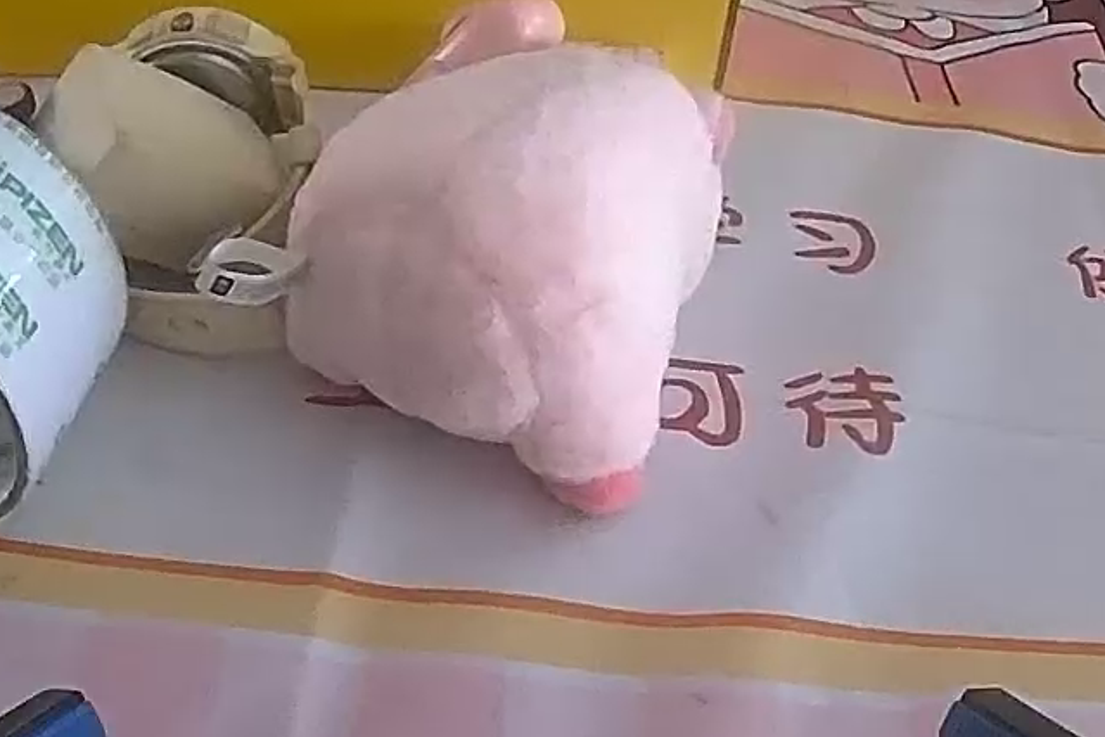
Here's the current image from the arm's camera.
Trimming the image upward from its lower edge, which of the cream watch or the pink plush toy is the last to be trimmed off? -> the cream watch
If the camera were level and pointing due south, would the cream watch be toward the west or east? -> east
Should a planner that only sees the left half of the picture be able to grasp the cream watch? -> yes
